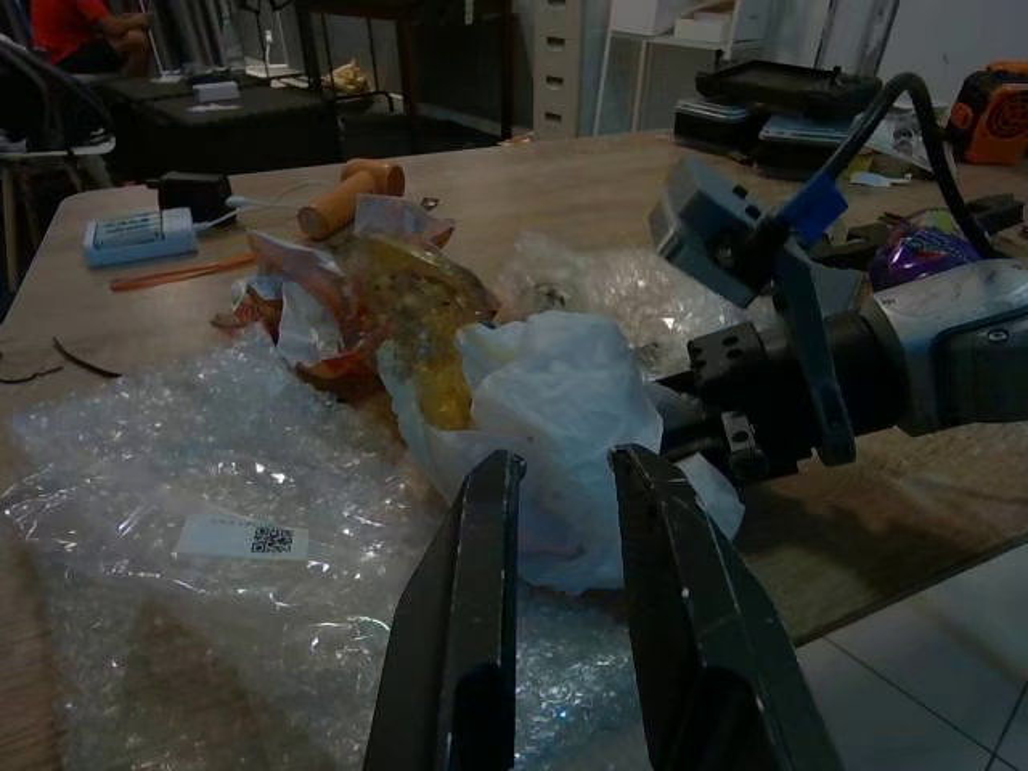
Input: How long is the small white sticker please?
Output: 1.7 inches
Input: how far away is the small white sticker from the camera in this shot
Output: 8.8 inches
